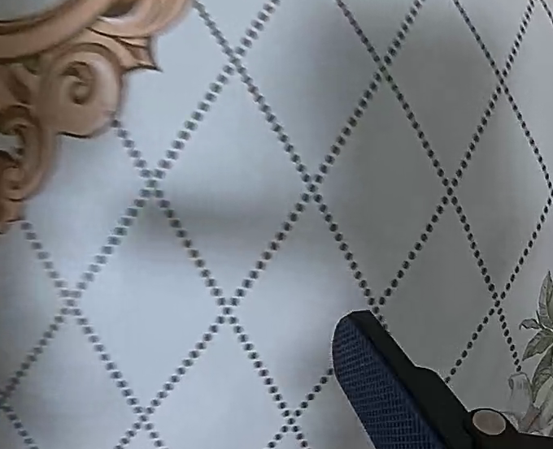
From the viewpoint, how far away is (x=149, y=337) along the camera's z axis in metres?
0.219

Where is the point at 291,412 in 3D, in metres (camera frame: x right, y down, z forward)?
(0.012, 0.092, 0.235)

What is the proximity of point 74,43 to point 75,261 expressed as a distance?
3.93 inches

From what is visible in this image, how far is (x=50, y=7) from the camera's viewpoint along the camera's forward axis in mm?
197

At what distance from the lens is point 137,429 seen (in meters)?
0.224

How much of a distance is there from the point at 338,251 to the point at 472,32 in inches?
5.12

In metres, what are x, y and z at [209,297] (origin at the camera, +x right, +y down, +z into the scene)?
(-0.029, 0.033, 0.222)

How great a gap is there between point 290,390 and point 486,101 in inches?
6.70

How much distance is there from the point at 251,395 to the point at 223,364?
2.2 centimetres

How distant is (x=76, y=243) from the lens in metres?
0.209

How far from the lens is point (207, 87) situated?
0.211 metres

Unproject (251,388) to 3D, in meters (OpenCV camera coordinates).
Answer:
(-0.009, 0.078, 0.230)

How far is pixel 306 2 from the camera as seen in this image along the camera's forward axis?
0.214m

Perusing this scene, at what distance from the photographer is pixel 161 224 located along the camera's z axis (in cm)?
21.5

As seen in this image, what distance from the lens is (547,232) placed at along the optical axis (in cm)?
25.0

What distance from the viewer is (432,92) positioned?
0.752ft

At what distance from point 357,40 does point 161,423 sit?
0.663 feet

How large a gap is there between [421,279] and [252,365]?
0.090 m
